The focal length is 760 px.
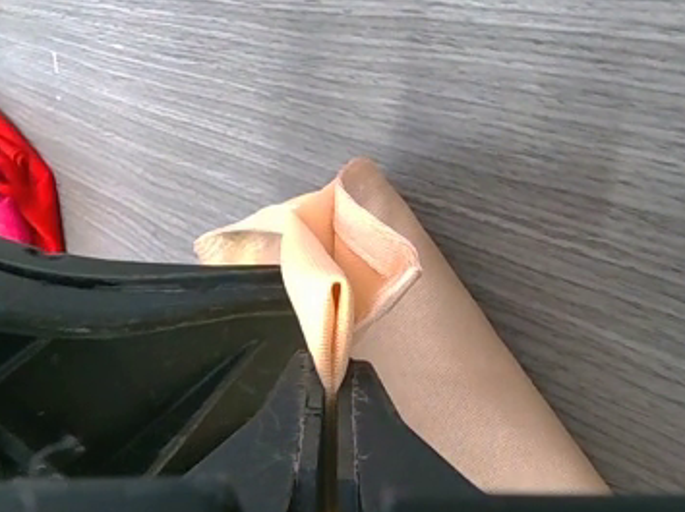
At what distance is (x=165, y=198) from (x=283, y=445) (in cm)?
23.8

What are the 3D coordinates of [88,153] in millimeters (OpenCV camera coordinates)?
(-125, -50, 375)

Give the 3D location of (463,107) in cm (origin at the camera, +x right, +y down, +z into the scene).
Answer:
(2.9, -3.6, 18.6)

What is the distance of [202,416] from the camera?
0.168m

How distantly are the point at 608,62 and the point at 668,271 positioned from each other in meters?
0.044

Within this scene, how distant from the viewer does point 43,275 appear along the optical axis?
16.1 centimetres

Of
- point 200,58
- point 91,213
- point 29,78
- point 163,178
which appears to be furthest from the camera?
point 29,78

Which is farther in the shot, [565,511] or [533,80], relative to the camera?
[533,80]

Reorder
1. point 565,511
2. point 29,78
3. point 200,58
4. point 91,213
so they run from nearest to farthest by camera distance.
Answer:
point 565,511 → point 200,58 → point 91,213 → point 29,78

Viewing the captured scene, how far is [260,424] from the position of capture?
0.104m

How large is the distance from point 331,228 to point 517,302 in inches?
1.98

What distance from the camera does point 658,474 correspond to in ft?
0.527

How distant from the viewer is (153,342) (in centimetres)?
16.1

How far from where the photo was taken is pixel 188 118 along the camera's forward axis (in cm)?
29.1

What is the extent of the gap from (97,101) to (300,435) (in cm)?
29.4

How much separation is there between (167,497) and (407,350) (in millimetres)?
145

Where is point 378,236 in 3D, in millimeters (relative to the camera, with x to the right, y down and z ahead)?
(8, -4, 160)

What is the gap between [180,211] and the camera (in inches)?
12.21

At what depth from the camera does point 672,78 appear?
0.144m

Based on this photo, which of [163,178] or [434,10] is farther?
[163,178]

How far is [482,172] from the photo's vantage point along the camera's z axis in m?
0.184

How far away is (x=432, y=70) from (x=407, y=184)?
0.031 metres

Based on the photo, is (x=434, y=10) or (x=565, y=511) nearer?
(x=565, y=511)
